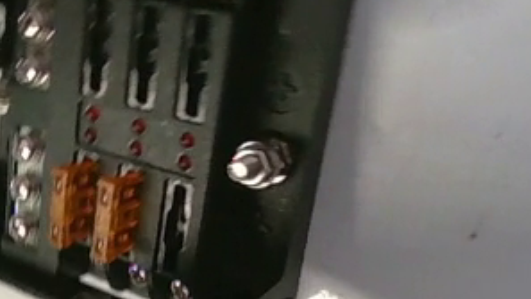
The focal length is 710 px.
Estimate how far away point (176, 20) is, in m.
0.139
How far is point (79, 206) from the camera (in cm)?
16.1
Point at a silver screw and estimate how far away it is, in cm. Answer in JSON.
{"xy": [258, 165], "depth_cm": 14.3}
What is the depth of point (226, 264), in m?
0.154
